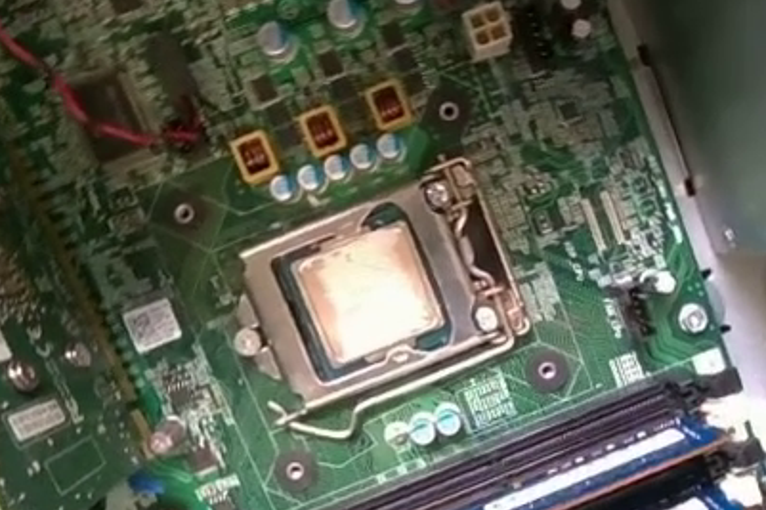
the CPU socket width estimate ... 5.1cm.
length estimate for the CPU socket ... 7.2cm.
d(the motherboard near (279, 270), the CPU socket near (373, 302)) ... 2.6cm.
